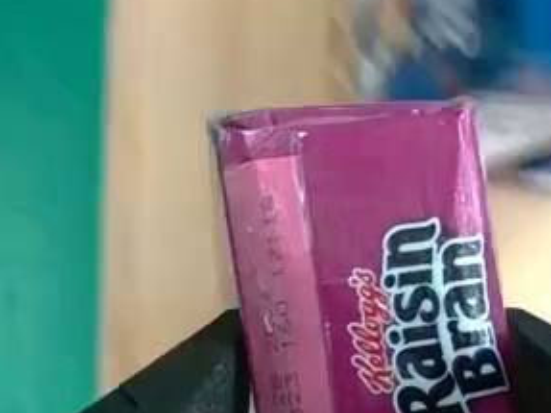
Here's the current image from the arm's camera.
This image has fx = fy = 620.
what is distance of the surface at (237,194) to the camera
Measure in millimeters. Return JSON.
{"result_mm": 94}

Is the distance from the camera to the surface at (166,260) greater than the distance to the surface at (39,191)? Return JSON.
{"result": false}

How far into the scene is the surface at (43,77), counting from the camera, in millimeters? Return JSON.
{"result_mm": 353}

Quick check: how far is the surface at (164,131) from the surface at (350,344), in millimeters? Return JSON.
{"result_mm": 140}

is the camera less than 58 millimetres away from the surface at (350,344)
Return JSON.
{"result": false}

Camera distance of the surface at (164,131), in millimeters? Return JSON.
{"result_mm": 214}

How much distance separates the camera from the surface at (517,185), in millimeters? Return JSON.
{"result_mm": 232}

